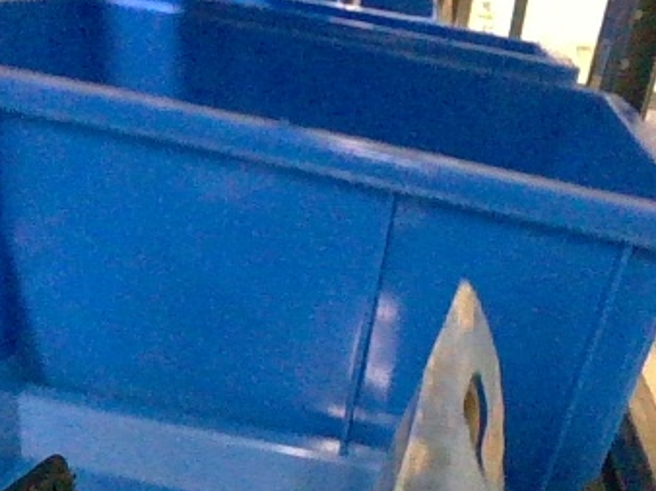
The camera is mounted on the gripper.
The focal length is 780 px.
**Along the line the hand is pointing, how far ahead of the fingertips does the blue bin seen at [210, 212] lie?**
about 23.0 cm

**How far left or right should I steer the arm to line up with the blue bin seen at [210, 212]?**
6.5 cm to the left

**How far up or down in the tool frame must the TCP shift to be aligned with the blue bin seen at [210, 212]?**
6.1 cm down

